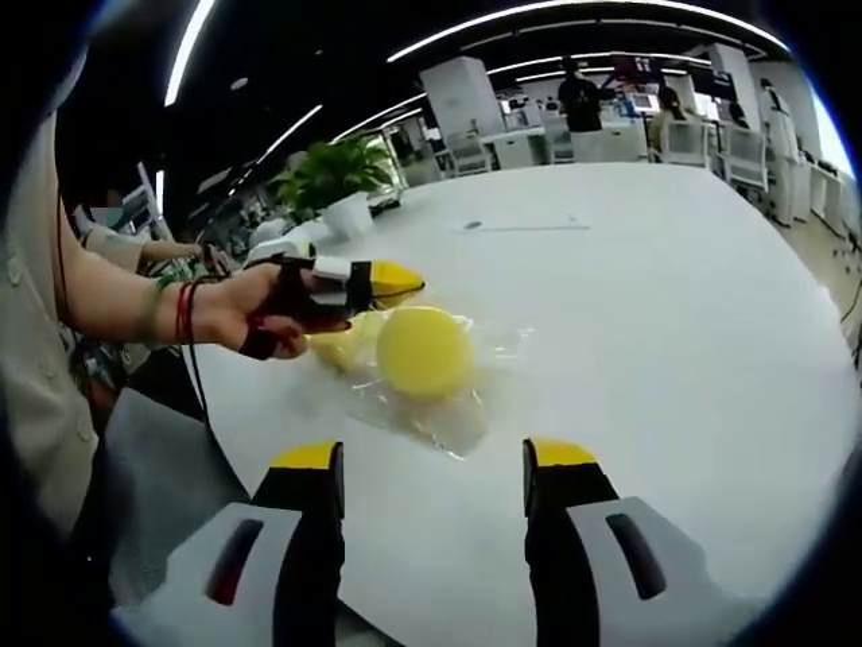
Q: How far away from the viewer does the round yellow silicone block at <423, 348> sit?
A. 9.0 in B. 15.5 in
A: A. 9.0 in
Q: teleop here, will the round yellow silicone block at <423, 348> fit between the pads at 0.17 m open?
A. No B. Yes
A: B. Yes
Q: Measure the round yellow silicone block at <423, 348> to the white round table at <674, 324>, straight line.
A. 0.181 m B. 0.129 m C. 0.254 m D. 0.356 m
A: C. 0.254 m
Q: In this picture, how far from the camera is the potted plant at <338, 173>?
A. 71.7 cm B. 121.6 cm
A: A. 71.7 cm
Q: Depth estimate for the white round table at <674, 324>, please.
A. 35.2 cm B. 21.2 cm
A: B. 21.2 cm
